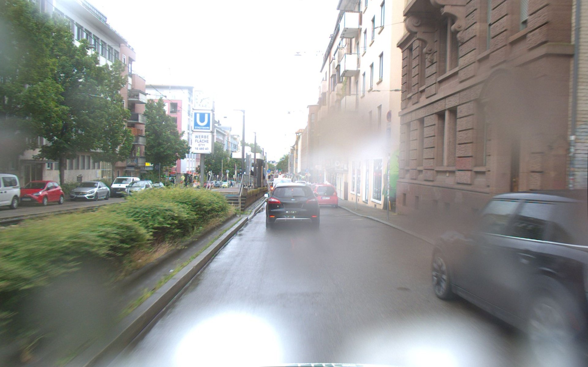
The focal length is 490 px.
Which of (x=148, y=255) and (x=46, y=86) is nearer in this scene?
(x=148, y=255)

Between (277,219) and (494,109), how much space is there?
22.7 ft

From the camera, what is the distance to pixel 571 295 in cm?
375

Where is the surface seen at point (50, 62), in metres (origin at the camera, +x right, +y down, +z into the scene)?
(-15.37, -6.96, 30.63)

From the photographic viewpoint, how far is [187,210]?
11.2 meters

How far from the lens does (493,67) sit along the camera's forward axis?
13828 millimetres

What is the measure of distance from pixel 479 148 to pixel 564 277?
469 inches

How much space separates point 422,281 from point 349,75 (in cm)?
3405

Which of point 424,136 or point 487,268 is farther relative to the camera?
point 424,136

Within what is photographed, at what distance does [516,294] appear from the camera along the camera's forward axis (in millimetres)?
4632

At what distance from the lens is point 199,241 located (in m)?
11.2

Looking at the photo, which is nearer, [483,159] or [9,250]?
[9,250]

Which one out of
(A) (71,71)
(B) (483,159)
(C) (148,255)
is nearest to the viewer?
(C) (148,255)

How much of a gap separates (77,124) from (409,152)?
97.1 ft

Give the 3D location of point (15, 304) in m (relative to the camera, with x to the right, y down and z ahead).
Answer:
(-2.29, 0.96, 4.00)

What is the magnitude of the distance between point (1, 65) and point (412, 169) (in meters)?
24.7

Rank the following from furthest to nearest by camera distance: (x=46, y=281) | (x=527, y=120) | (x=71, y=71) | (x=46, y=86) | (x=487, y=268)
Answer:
(x=71, y=71)
(x=46, y=86)
(x=527, y=120)
(x=487, y=268)
(x=46, y=281)

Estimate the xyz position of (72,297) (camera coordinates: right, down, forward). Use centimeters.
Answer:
(-236, 116, 515)

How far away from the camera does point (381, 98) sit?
96.8 ft

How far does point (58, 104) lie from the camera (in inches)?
1235

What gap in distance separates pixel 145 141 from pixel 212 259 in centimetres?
6221

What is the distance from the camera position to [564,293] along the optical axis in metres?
3.94

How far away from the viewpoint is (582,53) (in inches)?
430
